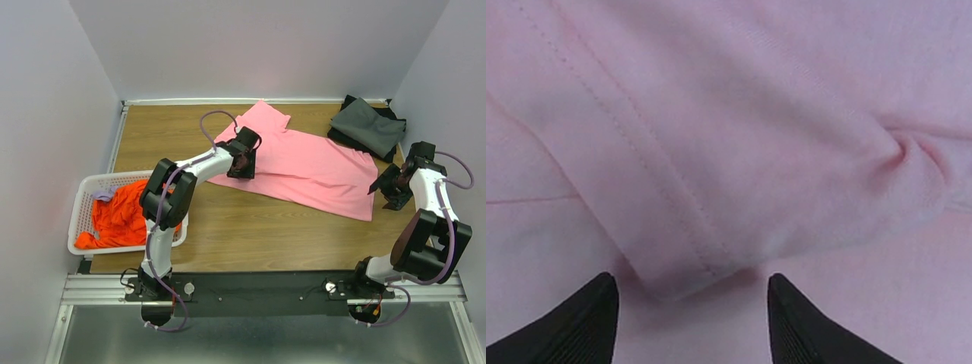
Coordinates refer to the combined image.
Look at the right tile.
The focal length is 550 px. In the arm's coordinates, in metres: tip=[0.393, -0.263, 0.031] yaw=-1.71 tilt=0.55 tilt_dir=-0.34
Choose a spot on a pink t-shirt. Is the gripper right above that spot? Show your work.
Pink t-shirt: at (849, 31)
Where the gripper would land: (685, 270)
Offset right in the picture ≈ 0.043 m
Offset up in the picture ≈ 0.065 m
Picture right, in the arm's axes = (cos(yaw), sin(yaw)) = (cos(-1.71), sin(-1.71)) = (-0.139, -0.990)
Picture up, in the arm's axes = (-sin(yaw), cos(yaw)) = (0.990, -0.139)
Move = offset right × picture right + offset up × picture up = 0.043 × (-0.139, -0.990) + 0.065 × (0.990, -0.139) = (0.058, -0.052) m
Goal = tip + move = (0.393, -0.263) + (0.058, -0.052) = (0.451, -0.315) m
Length of the move = √(0.058² + (-0.052)²) = 0.078 m
Lined up (within 0.02 m)? 0.078 ≥ 0.02, so no
